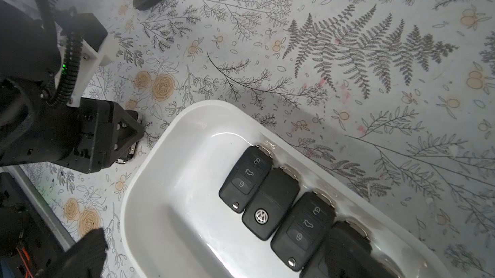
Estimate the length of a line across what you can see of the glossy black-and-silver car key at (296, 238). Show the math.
Real size: about 6.6 cm
Endpoints: (281, 260), (326, 199)
Size in pixels = sqrt((326 - 281)^2 + (260 - 199)^2) = 76 px
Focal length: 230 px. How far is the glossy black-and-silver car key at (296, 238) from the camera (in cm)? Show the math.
Depth = focal length * real size / size in pixels = 230 * 6.6 / 76 = 20.0 cm
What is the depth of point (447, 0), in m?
0.228
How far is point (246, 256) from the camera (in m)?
0.232
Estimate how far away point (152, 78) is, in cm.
33.8
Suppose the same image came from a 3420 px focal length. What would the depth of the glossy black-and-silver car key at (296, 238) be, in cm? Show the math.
Depth = focal length * real size / size in pixels = 3420 * 6.6 / 76 = 297.0 cm
